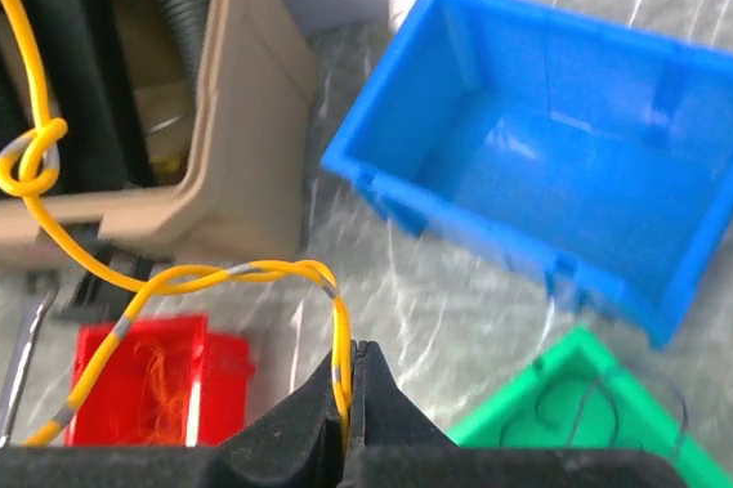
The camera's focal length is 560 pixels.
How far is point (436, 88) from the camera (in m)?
0.430
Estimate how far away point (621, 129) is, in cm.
40.8
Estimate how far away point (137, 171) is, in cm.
44.0
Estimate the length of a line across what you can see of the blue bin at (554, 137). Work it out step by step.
Real size ~ 24.1 cm
Opposite edges: (386, 54), (729, 219)
Size in the image = sqrt((729 - 386)**2 + (219 - 54)**2) = 381 px
